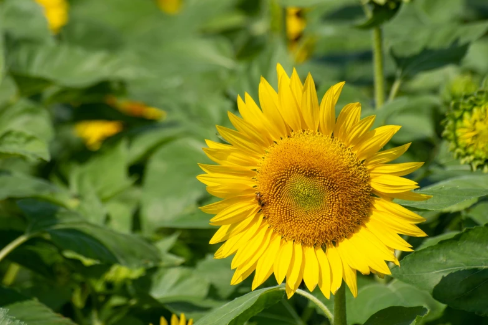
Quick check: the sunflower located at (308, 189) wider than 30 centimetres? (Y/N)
N
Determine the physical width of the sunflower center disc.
About 9.6 centimetres across.
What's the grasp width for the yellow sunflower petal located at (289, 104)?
Close to 1.4 centimetres.
